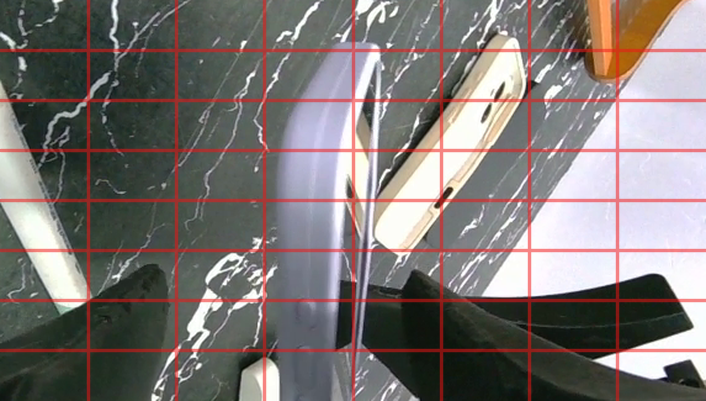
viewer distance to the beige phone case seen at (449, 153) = 14.5 inches
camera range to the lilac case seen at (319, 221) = 3.5 inches
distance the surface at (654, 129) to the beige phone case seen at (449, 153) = 18.5 inches
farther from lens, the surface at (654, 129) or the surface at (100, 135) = the surface at (654, 129)
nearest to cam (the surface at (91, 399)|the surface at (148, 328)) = the surface at (91, 399)
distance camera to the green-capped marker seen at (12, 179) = 5.3 inches
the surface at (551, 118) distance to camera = 20.9 inches
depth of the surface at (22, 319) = 6.8 inches
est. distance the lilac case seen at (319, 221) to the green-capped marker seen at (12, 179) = 3.9 inches
